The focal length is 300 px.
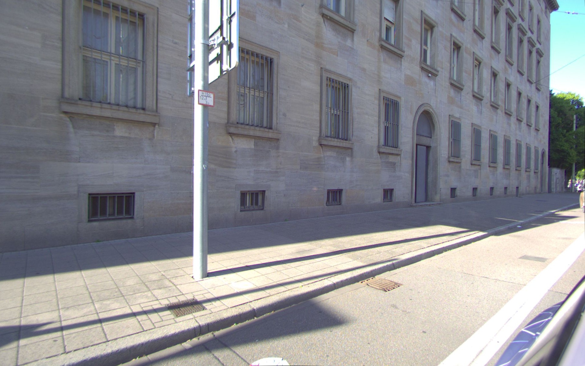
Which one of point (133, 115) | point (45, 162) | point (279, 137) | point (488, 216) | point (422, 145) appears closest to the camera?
point (45, 162)

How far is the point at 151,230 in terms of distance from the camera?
6.47 meters

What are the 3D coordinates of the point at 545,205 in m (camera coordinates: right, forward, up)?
(14.26, 16.79, -1.39)

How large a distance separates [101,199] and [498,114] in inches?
961

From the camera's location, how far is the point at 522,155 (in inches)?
992

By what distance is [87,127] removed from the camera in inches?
226

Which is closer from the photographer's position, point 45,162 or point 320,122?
point 45,162

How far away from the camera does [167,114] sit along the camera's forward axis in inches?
263

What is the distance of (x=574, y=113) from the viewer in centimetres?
4177

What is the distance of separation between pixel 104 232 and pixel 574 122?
56411 millimetres

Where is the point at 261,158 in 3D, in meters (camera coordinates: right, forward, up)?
(-0.74, 8.32, 0.56)

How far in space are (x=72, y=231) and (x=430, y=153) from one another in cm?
1530

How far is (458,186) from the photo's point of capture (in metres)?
17.1

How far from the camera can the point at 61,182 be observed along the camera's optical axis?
5.48 meters

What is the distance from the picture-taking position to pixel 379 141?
39.4 ft

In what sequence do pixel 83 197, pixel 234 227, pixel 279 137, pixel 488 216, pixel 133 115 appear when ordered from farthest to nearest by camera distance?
1. pixel 488 216
2. pixel 279 137
3. pixel 234 227
4. pixel 133 115
5. pixel 83 197

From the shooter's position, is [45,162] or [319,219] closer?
[45,162]

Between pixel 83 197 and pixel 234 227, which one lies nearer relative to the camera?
pixel 83 197

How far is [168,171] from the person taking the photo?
22.1 feet

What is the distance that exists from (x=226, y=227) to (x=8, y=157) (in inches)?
167

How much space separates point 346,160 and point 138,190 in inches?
269

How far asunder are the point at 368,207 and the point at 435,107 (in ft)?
22.5

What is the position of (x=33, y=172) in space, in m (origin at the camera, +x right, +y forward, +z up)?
(-4.40, 5.21, 0.12)
